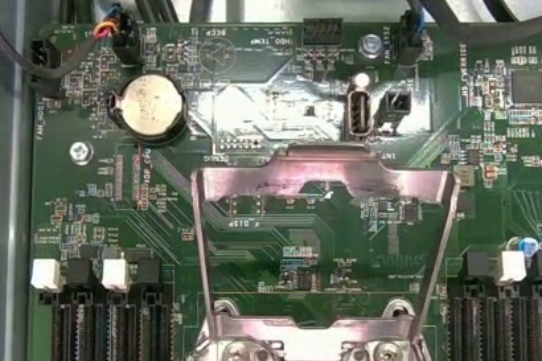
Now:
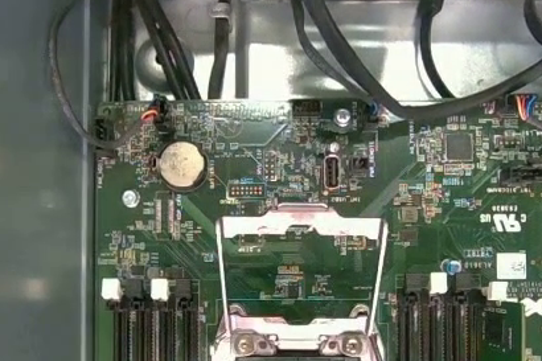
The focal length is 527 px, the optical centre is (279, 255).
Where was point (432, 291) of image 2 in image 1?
[505, 277]
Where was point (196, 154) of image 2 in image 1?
[171, 90]
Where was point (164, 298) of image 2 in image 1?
[122, 287]
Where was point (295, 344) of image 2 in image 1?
[308, 354]
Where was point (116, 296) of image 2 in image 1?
[54, 284]
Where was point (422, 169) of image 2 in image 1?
[478, 117]
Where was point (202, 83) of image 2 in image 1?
[183, 11]
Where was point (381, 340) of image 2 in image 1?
[427, 349]
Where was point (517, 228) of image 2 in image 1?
out of view
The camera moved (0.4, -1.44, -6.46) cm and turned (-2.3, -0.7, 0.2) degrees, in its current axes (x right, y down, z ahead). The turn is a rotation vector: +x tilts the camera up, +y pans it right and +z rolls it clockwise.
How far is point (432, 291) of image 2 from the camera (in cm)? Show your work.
Same point in image 1: (505, 277)
Lens distortion: small
Corrected for the turn = (505, 277) rotated by (2.3, 0.7, -0.2) degrees = (513, 255)
Shift in x = 513 - 432 = 81 px
Pixels from centre = 513 - 279 = 234 px
Depth = (focal length * move right - pixels from centre * move ahead) / shift = (527 * 0.4 - 234 * (-6.46)) / 81 = (210.8 - (-1511.64)) / 81 = 1722.44 / 81 = 21.3 cm
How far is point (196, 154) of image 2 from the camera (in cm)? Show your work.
Same point in image 1: (171, 90)
Lens distortion: small
Corrected for the turn = (171, 90) rotated by (2.3, 0.7, -0.2) degrees = (176, 67)
Shift in y = 67 - 154 = -87 px
Pixels from centre = 67 - 255 = -188 px
Depth = (focal length * move down - pixels from centre * move ahead) / shift = (527 * (-1.44) - (-188) * (-6.46)) / (-87) = (-758.88 - 1214.48) / (-87) = -1973.36 / (-87) = 22.7 cm
